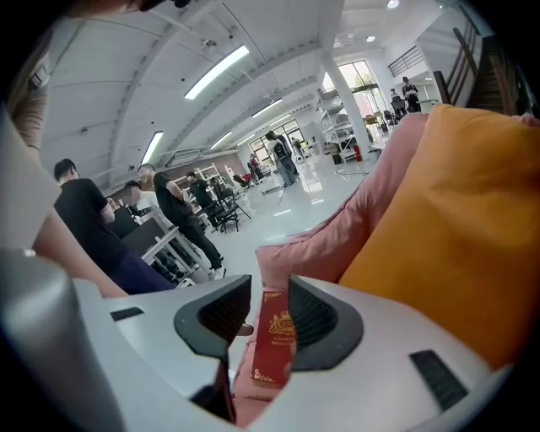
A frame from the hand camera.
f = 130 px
The distance between the lens and pixel (290, 121) is 4.34 meters.
The range from the camera to pixel (305, 111) is 4.14 meters.
The distance from the camera to pixel (370, 204) is 0.28 meters.
From where the picture was taken, pixel (301, 111) is about 4.18 meters away.
In this image, the depth of pixel (217, 194) is roughly 2.67 meters.
Along the camera's viewing axis, pixel (283, 112) is 4.14 meters out.
